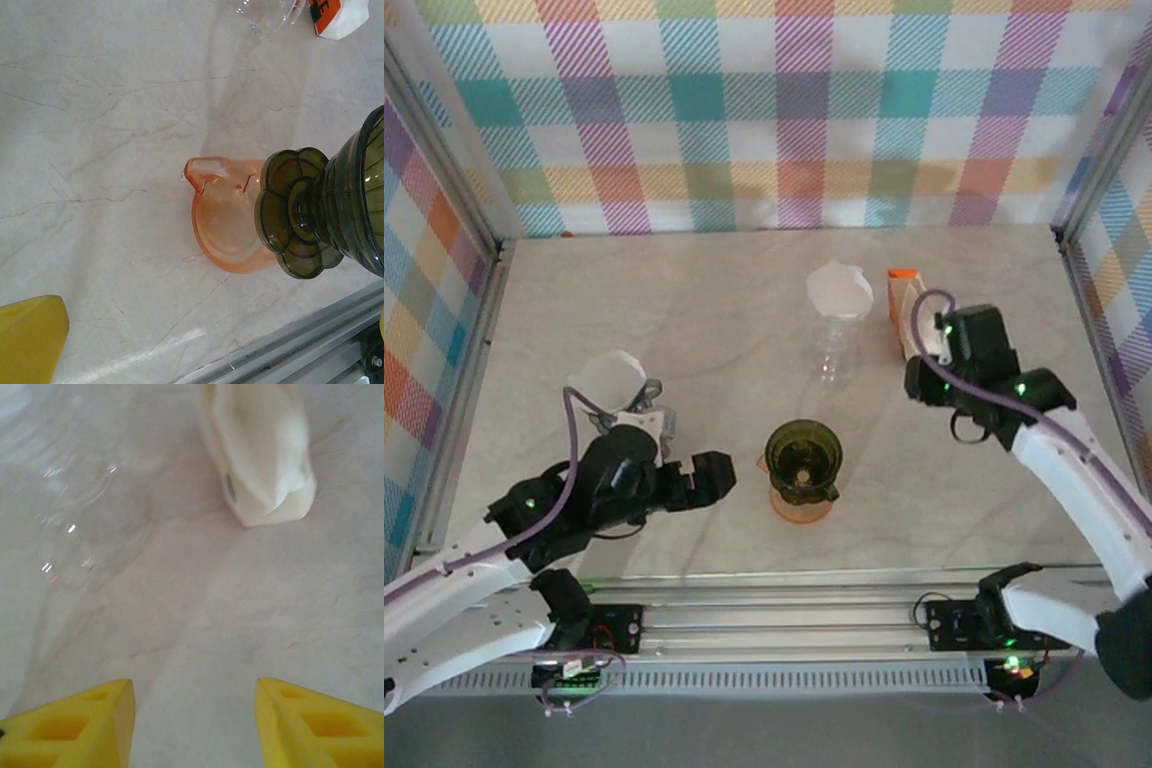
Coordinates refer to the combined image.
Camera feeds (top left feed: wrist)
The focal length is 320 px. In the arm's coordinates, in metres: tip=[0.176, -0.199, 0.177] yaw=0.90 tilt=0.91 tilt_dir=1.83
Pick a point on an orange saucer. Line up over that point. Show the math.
Orange saucer: at (218, 232)
Where the gripper would land: (80, 287)
Offset right in the picture ≈ 0.106 m
Offset up in the picture ≈ 0.043 m
Picture right, in the arm's axes = (cos(yaw), sin(yaw)) = (cos(0.90), sin(0.90)) = (0.622, 0.783)
Picture up, in the arm's axes = (-sin(yaw), cos(yaw)) = (-0.783, 0.622)
Move = offset right × picture right + offset up × picture up = 0.106 × (0.622, 0.783) + 0.043 × (-0.783, 0.622) = (0.032, 0.110) m
Target = tip + move = (0.176, -0.199) + (0.032, 0.110) = (0.208, -0.089) m
Distance to move = √(0.032² + 0.110²) = 0.115 m
Already lined up (within 0.02 m)? 0.115 ≥ 0.02, so no
